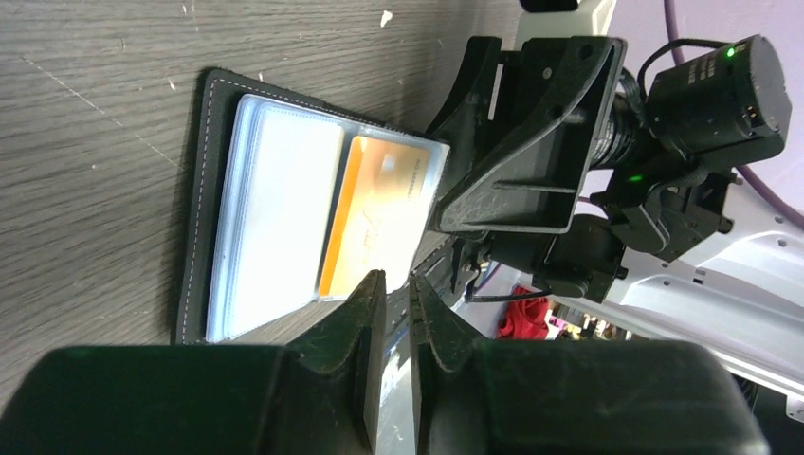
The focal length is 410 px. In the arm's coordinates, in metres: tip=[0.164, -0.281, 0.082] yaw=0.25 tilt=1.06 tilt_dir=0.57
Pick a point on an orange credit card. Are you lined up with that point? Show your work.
Orange credit card: at (383, 206)
Going straight down, the gripper lands at: (275, 232)
Gap right in the picture ≈ 0.069 m
Gap up in the picture ≈ -0.019 m (measured in the arm's xy plane; from this camera angle, the point appears above the landing spot)
Picture right, in the arm's axes = (cos(yaw), sin(yaw)) = (cos(0.25), sin(0.25)) = (0.969, 0.247)
Picture up, in the arm's axes = (-sin(yaw), cos(yaw)) = (-0.247, 0.969)
Move = gap right × picture right + gap up × picture up = 0.069 × (0.969, 0.247) + (-0.019) × (-0.247, 0.969) = (0.072, -0.001) m
New position = tip + move = (0.164, -0.281) + (0.072, -0.001) = (0.236, -0.282) m
Length of the move = √(0.072² + (-0.001)²) = 0.072 m
Lined up (within 0.02 m)? 0.072 ≥ 0.02, so no
